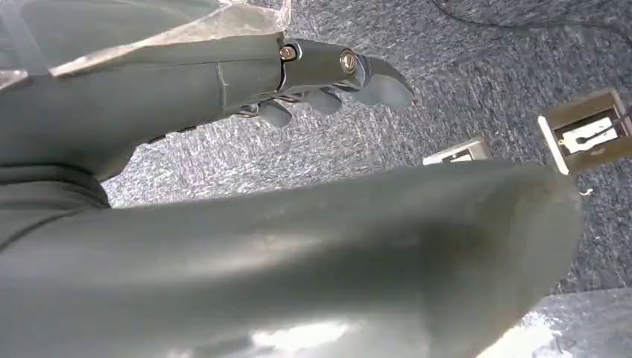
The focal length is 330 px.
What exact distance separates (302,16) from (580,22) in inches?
20.58

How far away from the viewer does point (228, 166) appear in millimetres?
814

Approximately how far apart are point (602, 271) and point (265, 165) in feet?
2.275

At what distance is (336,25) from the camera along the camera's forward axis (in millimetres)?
694

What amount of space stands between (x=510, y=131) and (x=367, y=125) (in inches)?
10.53

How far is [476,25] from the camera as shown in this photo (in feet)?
1.989

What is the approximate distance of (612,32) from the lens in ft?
1.783

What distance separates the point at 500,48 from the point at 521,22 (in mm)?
55

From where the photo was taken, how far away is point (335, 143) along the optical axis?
71.0cm

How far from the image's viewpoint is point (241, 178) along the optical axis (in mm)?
803

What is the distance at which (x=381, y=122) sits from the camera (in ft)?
2.214

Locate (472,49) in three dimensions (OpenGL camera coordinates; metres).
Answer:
(0.300, 0.250, -0.611)

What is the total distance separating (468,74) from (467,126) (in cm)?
9.9

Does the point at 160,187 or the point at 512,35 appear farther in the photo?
the point at 160,187

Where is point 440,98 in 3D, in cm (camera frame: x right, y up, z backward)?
(24.7, 16.3, -63.5)

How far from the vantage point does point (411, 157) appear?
660 mm

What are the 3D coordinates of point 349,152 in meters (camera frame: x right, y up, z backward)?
(0.074, 0.062, -0.702)

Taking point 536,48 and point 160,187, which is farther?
point 160,187

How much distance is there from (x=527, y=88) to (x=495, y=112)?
0.065 meters

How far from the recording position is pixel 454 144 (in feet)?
2.074

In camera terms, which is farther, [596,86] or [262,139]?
[262,139]
